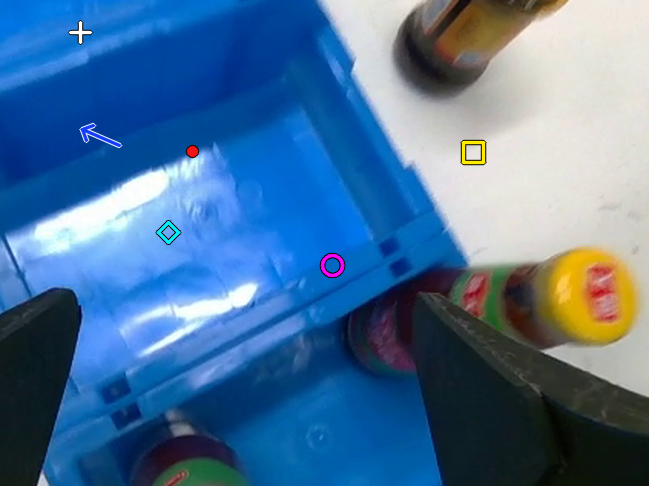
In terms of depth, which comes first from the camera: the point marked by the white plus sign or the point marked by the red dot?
point marked by the white plus sign
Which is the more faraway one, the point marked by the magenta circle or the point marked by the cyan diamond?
point marked by the cyan diamond
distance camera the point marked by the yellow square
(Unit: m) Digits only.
0.439
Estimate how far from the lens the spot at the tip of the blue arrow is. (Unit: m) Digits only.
0.320
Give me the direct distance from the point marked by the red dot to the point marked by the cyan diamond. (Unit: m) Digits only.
0.055
